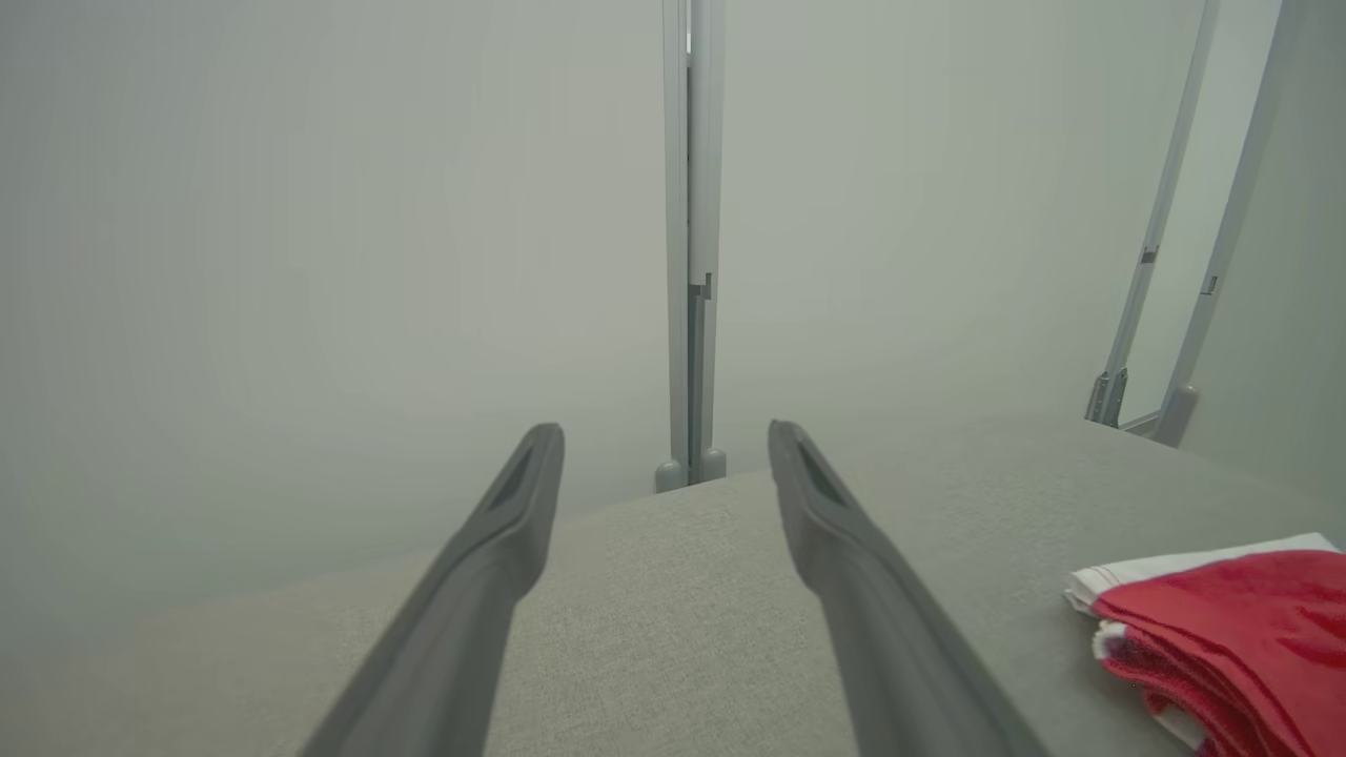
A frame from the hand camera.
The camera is 21 centimeters above the table.
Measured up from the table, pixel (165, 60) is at 38 centimeters.
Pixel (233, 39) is 39 centimeters above the table.
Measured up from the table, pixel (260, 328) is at 14 centimeters.
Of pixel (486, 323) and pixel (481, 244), pixel (486, 323) is lower.
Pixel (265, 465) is 0 centimeters above the table.
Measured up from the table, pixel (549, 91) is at 36 centimeters.
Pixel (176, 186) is 28 centimeters above the table.
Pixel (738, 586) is 0 centimeters above the table.
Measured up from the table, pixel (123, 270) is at 21 centimeters.
